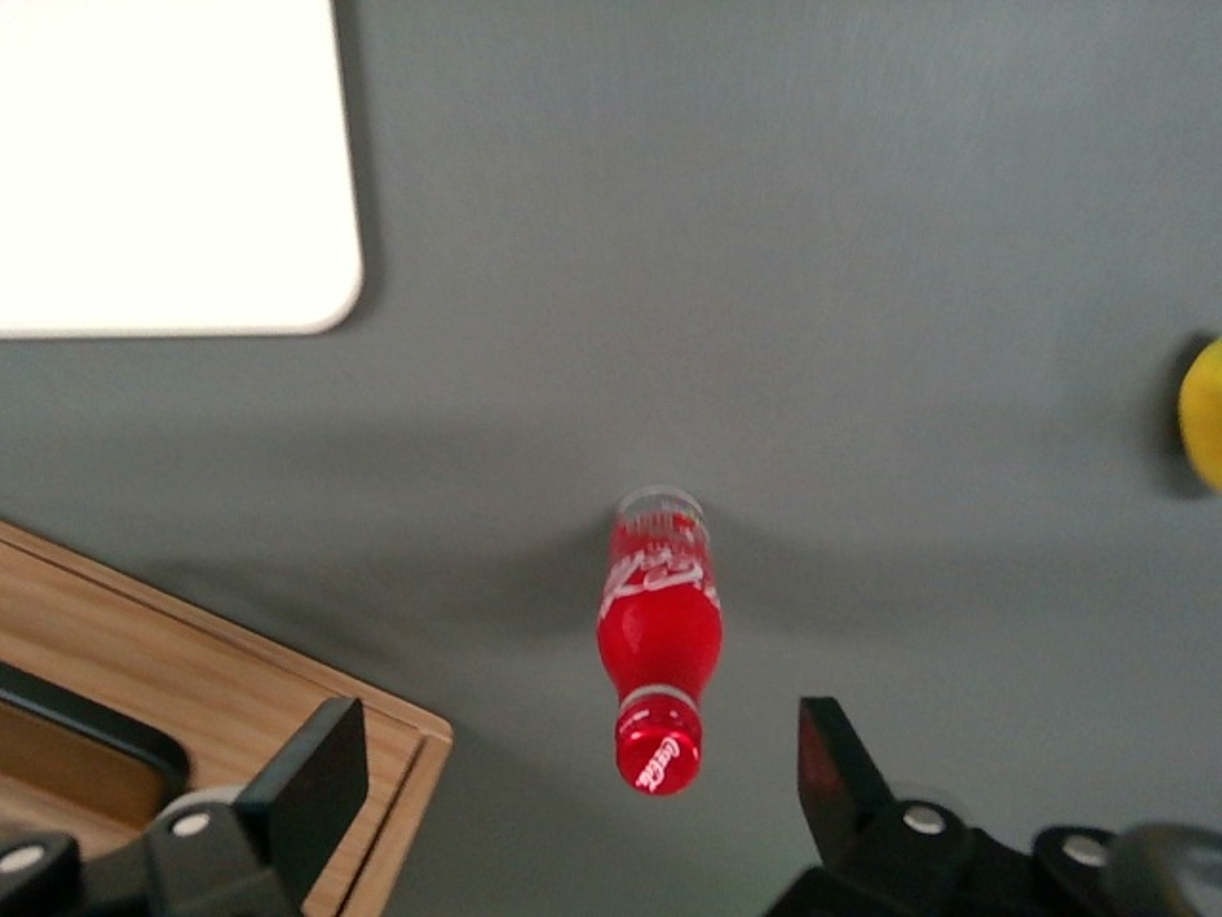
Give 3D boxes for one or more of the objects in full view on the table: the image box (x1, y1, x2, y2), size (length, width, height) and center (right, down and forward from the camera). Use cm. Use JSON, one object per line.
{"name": "red coca-cola bottle", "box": [598, 487, 722, 795], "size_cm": [4.7, 3.9, 18.2], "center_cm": [2.0, 6.0, 31.6]}

